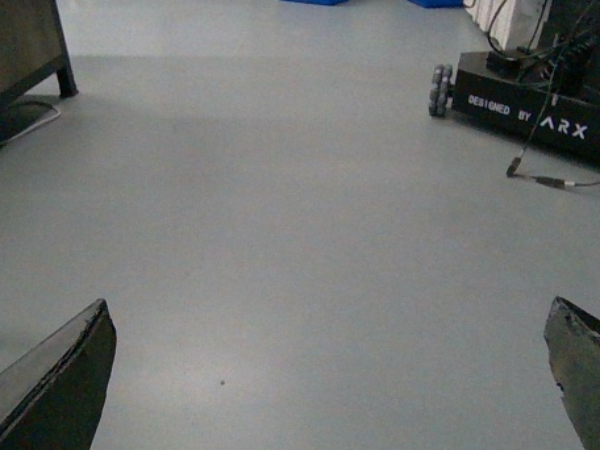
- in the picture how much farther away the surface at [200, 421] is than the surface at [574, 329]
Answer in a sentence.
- From the camera, the surface at [200, 421] is more distant than the surface at [574, 329] by 0.656 m.
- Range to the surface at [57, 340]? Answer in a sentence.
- The distance between the lens and the surface at [57, 340] is 0.081 m.
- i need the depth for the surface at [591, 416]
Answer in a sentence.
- The surface at [591, 416] appears at a camera distance of 0.090 m.
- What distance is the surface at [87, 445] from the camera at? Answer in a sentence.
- The camera sees the surface at [87, 445] at a depth of 0.088 m.
